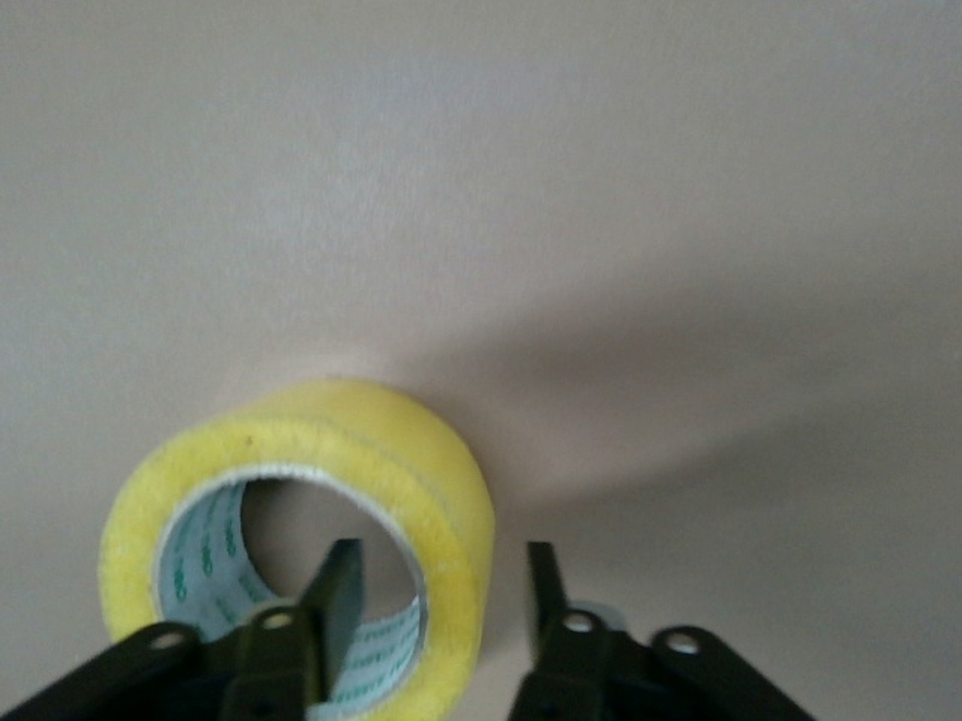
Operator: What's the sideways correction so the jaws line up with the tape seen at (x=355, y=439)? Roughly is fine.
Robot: left by 1in
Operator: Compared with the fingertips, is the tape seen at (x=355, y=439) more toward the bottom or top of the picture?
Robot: top
